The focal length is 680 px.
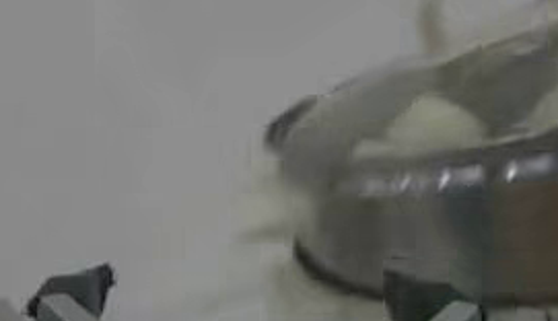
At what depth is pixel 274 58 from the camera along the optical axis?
699 mm

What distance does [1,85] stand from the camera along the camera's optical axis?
26.25 inches

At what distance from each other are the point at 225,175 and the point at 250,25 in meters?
0.16

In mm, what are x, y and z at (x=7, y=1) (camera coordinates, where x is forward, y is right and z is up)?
(653, -275, 160)

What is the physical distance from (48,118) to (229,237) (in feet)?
0.75

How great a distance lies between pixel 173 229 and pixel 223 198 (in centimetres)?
6.2

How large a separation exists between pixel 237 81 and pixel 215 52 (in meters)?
0.04

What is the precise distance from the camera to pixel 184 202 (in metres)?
0.71

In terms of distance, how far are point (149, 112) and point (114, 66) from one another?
0.06 metres

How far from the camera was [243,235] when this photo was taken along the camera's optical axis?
0.73 metres

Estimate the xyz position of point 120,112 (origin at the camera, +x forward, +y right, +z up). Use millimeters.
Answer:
(689, -165, 50)

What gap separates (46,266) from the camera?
709mm

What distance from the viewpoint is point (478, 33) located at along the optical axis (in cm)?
69.8

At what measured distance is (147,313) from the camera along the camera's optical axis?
696 mm

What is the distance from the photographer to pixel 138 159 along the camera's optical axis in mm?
700

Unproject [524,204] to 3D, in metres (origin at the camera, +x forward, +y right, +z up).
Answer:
(0.285, 0.098, -0.017)

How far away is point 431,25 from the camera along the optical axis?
2.320 ft
